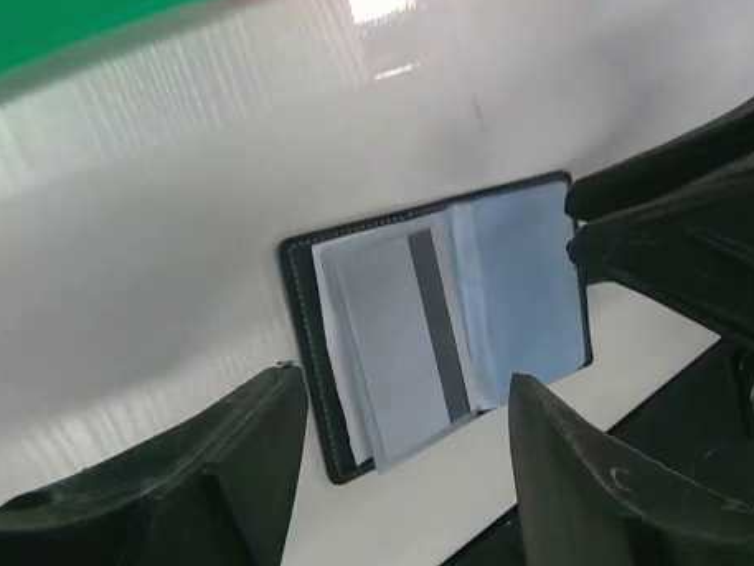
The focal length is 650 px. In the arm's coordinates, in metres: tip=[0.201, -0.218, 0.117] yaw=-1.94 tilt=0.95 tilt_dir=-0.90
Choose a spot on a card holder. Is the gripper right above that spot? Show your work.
Card holder: at (306, 296)
Where the gripper would land: (247, 325)
Error right in the image ≈ 0.022 m
Error up in the image ≈ 0.010 m
Image right, in the arm's axes = (cos(yaw), sin(yaw)) = (cos(-1.94), sin(-1.94)) = (-0.361, -0.933)
Image up, in the arm's axes = (-sin(yaw), cos(yaw)) = (0.933, -0.361)
Move = error right × image right + error up × image up = 0.022 × (-0.361, -0.933) + 0.010 × (0.933, -0.361) = (0.001, -0.024) m
Target = tip + move = (0.201, -0.218) + (0.001, -0.024) = (0.202, -0.242) m
Distance to move = √(0.001² + (-0.024)²) = 0.024 m
Lined up (within 0.02 m)? 0.024 ≥ 0.02, so no
